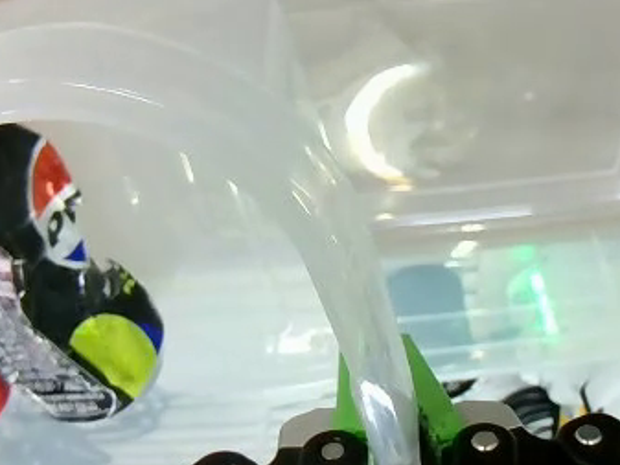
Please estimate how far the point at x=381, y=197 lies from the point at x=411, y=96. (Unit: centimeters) Just about 6.4 cm.
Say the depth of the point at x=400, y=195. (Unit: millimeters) About 376 mm from the camera.
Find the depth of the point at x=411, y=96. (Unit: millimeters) Approximately 341 mm.
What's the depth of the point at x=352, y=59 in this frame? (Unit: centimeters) It's 32.9 cm away.
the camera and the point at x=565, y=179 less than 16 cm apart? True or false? false
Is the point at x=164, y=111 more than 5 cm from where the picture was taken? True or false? true
